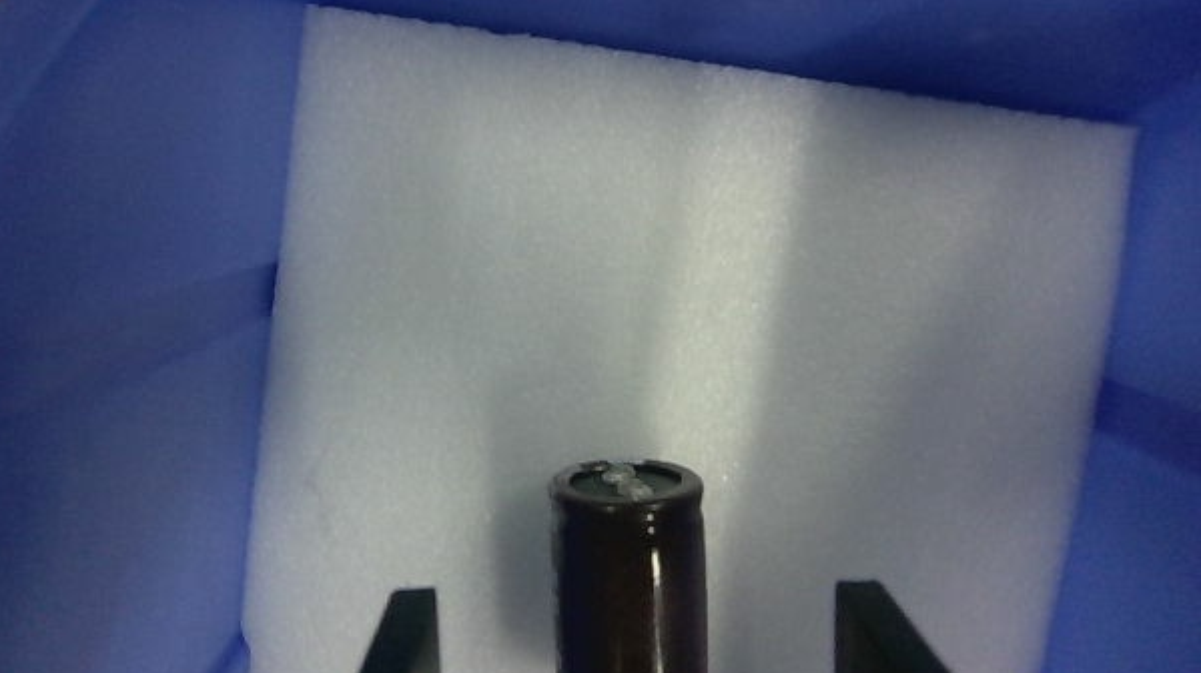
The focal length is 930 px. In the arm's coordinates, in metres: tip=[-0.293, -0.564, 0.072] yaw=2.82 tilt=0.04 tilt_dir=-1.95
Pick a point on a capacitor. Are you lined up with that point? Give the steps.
Capacitor: at (628, 635)
Spot straight below the gripper: (626, 584)
Error right in the picture ≈ 0.000 m
Error up in the picture ≈ -0.010 m
Picture right, in the arm's axes = (cos(yaw), sin(yaw)) = (cos(2.82), sin(2.82)) = (-0.949, 0.316)
Picture up, in the arm's axes = (-sin(yaw), cos(yaw)) = (-0.316, -0.949)
Move = error right × picture right + error up × picture up = 0.000 × (-0.949, 0.316) + (-0.010) × (-0.316, -0.949) = (0.003, 0.009) m
Goal = tip + move = (-0.293, -0.564) + (0.003, 0.009) = (-0.290, -0.555) m
Length of the move = √(0.003² + 0.009²) = 0.009 m
Lined up (within 0.02 m)? 0.009 < 0.02, so yes
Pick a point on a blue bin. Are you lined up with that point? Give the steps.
Blue bin: at (97, 305)
Spot straight below the gripper: (626, 584)
Error right in the picture ≈ -0.077 m
Error up in the picture ≈ 0.059 m
Picture right, in the arm's axes = (cos(yaw), sin(yaw)) = (cos(2.82), sin(2.82)) = (-0.949, 0.316)
Picture up, in the arm's axes = (-sin(yaw), cos(yaw)) = (-0.316, -0.949)
Move = error right × picture right + error up × picture up = -0.077 × (-0.949, 0.316) + 0.059 × (-0.316, -0.949) = (0.054, -0.080) m
Goal = tip + move = (-0.293, -0.564) + (0.054, -0.080) = (-0.239, -0.644) m
Length of the move = √(0.054² + (-0.080)²) = 0.097 m
Lined up (within 0.02 m)? 0.097 ≥ 0.02, so no
